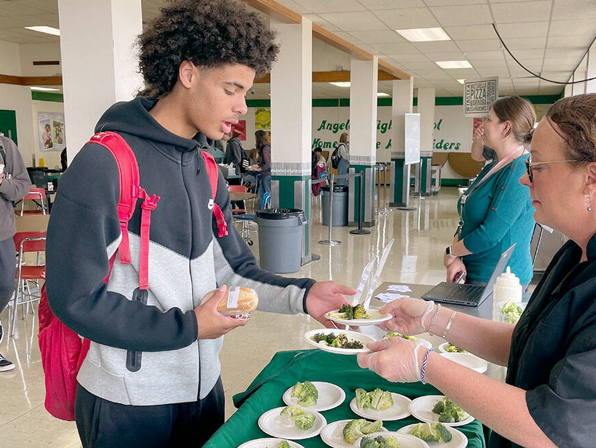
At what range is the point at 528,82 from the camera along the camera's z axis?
15465 mm

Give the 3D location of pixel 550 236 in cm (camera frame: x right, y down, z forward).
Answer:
(294, 15, 678)

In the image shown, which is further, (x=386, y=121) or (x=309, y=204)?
(x=386, y=121)

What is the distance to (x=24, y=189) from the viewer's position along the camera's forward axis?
4.32m

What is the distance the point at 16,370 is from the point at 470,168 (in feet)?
63.4

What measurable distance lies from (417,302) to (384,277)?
17.4 feet

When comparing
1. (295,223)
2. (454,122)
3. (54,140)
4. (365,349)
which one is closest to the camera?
(365,349)

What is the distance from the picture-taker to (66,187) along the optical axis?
51.7 inches

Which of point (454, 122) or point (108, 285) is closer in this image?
point (108, 285)

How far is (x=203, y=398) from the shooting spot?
1.57 m

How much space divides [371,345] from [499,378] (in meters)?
0.79

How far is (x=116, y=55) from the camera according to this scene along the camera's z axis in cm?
428

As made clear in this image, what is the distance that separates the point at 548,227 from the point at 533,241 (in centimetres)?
487

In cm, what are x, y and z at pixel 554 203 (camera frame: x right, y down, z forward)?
(53, -4, 121)

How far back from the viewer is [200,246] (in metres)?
1.52

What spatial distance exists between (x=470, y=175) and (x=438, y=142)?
1737 mm

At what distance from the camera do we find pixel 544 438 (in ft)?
3.37

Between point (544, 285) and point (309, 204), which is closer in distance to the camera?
point (544, 285)

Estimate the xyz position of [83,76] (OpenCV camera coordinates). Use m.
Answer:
(-1.53, -1.05, 4.35)

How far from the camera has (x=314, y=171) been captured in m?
13.7

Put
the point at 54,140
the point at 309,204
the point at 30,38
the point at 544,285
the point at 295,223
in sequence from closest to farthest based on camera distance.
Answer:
1. the point at 544,285
2. the point at 295,223
3. the point at 309,204
4. the point at 30,38
5. the point at 54,140

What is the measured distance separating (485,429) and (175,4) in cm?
146

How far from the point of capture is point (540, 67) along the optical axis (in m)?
12.1
